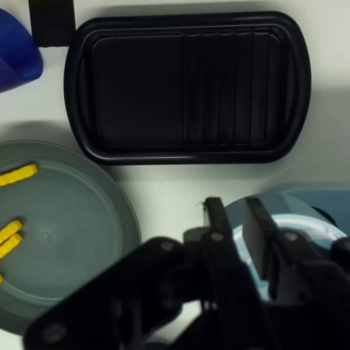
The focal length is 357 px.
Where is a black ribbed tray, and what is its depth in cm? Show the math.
Pixel: (139, 87)
Opposite edges: (64, 89), (310, 86)
Size in the image = √((310 − 64)² + (89 − 86)²) = 246 px
Physical size ≈ 26.1 cm
Depth = focal length × physical size / size in the image = 357 × 26.1 / 246 = 37.9 cm
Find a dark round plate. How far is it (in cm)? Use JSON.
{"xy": [81, 218], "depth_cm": 44.5}
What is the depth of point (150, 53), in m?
0.380
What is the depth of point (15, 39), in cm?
37.3
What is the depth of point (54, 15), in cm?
38.2
